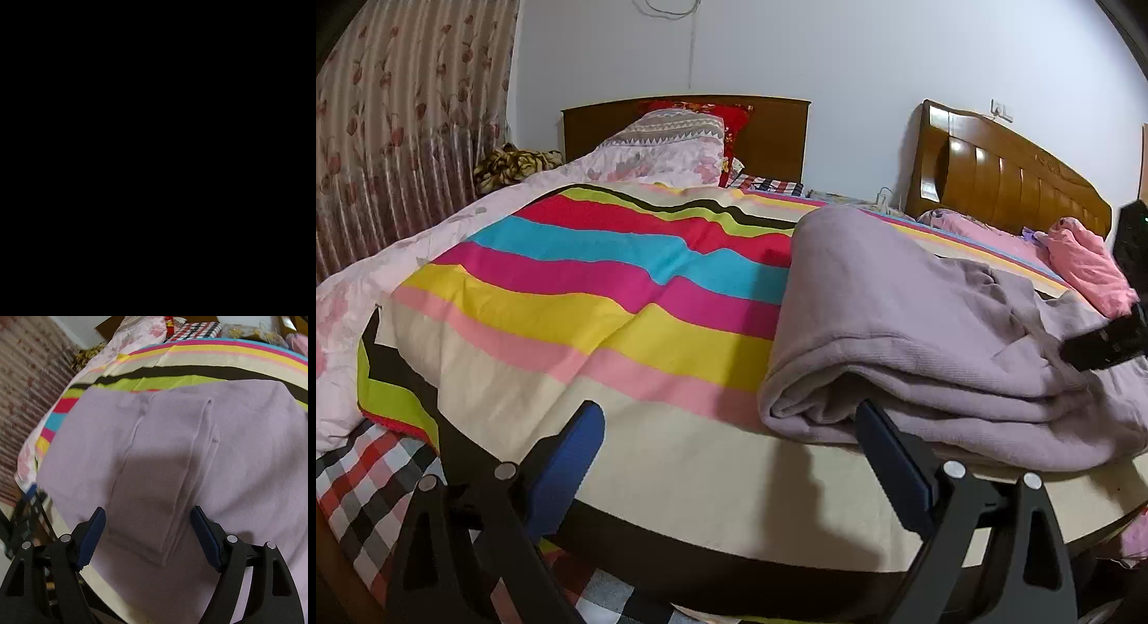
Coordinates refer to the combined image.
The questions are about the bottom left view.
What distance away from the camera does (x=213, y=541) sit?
0.236ft

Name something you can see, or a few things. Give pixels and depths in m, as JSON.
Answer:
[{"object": "pants", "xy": [194, 449], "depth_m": 0.127}]

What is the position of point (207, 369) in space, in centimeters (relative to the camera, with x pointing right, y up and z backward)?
(9.3, 17.2, -19.4)

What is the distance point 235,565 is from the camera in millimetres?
50

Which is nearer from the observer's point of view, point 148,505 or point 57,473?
point 148,505

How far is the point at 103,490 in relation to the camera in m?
0.164

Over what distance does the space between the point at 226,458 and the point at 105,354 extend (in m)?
1.503

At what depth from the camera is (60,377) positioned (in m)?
1.380

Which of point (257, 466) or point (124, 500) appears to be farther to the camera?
point (124, 500)

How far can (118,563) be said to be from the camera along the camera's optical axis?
11.1 centimetres

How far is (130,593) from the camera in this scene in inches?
3.78

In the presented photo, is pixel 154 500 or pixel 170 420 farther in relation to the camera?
pixel 170 420

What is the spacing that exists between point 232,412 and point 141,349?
44.4 cm

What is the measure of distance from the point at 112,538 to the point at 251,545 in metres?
0.113

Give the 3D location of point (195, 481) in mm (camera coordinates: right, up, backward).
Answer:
(35, -10, -119)

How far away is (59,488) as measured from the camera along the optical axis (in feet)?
0.582

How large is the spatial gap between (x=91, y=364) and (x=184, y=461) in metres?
1.374

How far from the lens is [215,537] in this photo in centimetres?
7.4
